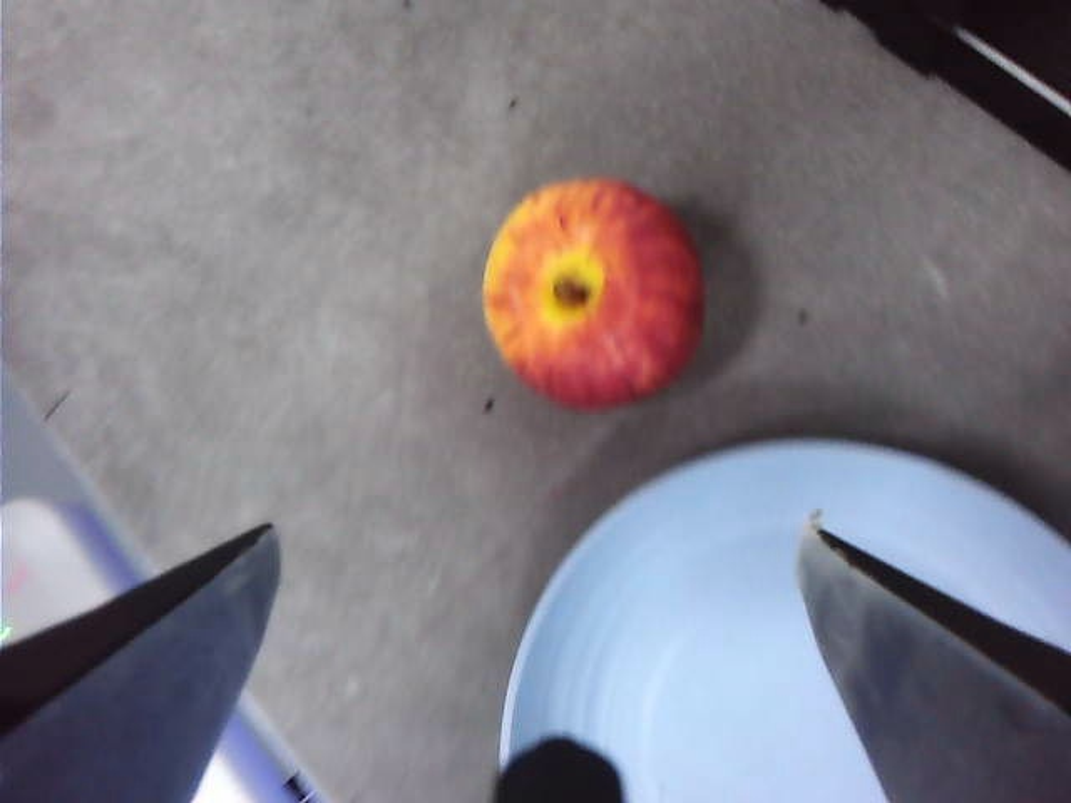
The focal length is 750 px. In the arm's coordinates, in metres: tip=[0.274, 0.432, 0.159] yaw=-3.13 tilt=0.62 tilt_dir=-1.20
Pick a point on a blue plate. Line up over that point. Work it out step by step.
Blue plate: at (666, 653)
Spot straight below the gripper: (632, 550)
Gap right in the picture ≈ 0.009 m
Gap up in the picture ≈ -0.034 m
Picture right, in the arm's axes = (cos(yaw), sin(yaw)) = (cos(-3.13), sin(-3.13)) = (-1.000, -0.012)
Picture up, in the arm's axes = (-sin(yaw), cos(yaw)) = (0.012, -1.000)
Move = gap right × picture right + gap up × picture up = 0.009 × (-1.000, -0.012) + (-0.034) × (0.012, -1.000) = (-0.009, 0.034) m
New position = tip + move = (0.274, 0.432) + (-0.009, 0.034) = (0.265, 0.466) m
Distance to move = √((-0.009)² + 0.034²) = 0.035 m
Already lined up (within 0.02 m)? 0.035 ≥ 0.02, so no
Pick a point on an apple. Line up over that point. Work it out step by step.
Apple: at (593, 280)
Spot straight below the gripper: (632, 550)
Gap right in the picture ≈ -0.004 m
Gap up in the picture ≈ 0.076 m
Picture right, in the arm's axes = (cos(yaw), sin(yaw)) = (cos(-3.13), sin(-3.13)) = (-1.000, -0.012)
Picture up, in the arm's axes = (-sin(yaw), cos(yaw)) = (0.012, -1.000)
Move = gap right × picture right + gap up × picture up = -0.004 × (-1.000, -0.012) + 0.076 × (0.012, -1.000) = (0.005, -0.076) m
New position = tip + move = (0.274, 0.432) + (0.005, -0.076) = (0.279, 0.356) m
Distance to move = √(0.005² + (-0.076)²) = 0.076 m
Already lined up (within 0.02 m)? 0.076 ≥ 0.02, so no
